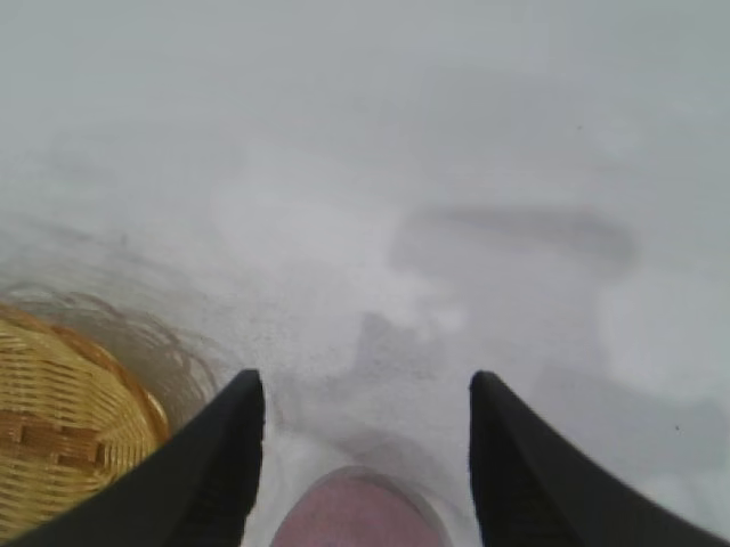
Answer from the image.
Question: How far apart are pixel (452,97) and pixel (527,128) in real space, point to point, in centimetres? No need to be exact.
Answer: 3 cm

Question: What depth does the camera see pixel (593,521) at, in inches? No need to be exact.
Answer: 3 in

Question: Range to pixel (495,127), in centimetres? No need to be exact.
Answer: 22 cm

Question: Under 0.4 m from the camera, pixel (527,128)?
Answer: yes

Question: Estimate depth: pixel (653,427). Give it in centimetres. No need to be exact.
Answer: 20 cm

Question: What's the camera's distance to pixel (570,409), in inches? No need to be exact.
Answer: 8 in

